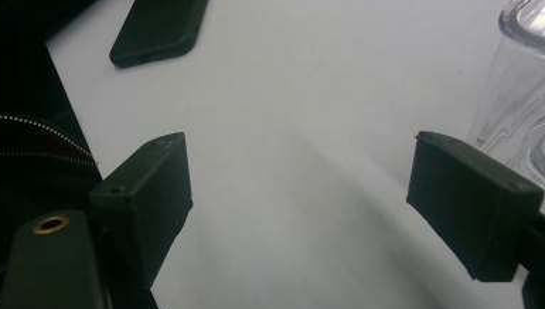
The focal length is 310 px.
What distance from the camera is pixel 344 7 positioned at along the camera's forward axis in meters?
0.21

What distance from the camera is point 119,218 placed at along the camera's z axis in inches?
2.62

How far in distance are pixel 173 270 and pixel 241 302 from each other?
40mm

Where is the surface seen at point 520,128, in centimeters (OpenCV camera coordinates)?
(10.7, -1.1, 13.0)

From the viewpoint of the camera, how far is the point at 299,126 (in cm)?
16.9

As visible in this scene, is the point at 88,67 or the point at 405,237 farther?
the point at 88,67

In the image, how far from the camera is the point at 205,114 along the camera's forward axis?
198mm

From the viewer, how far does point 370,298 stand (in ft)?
0.38

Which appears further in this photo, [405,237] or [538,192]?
[405,237]

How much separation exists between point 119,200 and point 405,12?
19.4 centimetres

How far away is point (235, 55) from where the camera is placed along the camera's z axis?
21.8cm

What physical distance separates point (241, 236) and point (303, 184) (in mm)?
39

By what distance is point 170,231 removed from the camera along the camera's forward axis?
0.280 feet

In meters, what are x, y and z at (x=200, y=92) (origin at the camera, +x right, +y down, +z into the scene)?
(-0.049, -0.042, 0.210)

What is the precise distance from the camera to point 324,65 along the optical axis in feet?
0.61

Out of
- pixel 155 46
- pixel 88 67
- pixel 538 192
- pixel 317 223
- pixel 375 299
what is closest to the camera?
pixel 538 192

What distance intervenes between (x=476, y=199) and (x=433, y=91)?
0.10 m

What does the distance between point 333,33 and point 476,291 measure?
6.31 inches

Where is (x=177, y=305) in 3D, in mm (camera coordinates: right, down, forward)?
(-43, 69, 141)

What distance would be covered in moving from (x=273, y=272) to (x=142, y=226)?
0.08m

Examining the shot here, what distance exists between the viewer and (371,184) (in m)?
0.14

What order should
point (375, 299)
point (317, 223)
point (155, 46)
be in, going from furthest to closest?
1. point (155, 46)
2. point (317, 223)
3. point (375, 299)

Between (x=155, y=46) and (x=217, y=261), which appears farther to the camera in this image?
(x=155, y=46)
